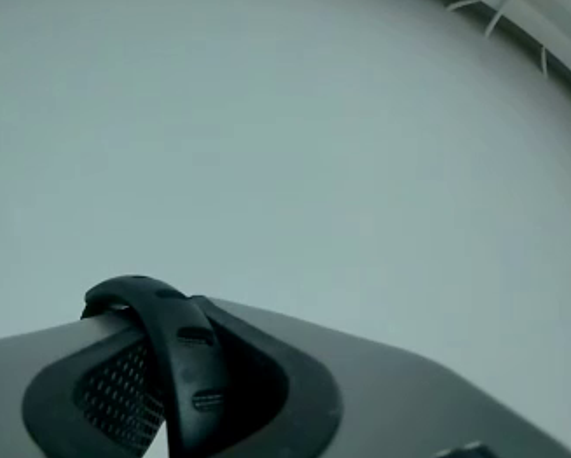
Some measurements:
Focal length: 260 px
The distance between the lens and the spot at (x=290, y=114) is 558 mm.
The distance between the camera and the spot at (x=14, y=208) comes out to 364 mm.
The camera sees the spot at (x=275, y=9) at a depth of 610 mm.
Measured in 3D, the distance from the spot at (x=290, y=114) to the spot at (x=165, y=41) is 378 mm.
The spot at (x=323, y=259) has a depth from the camera of 527 mm.
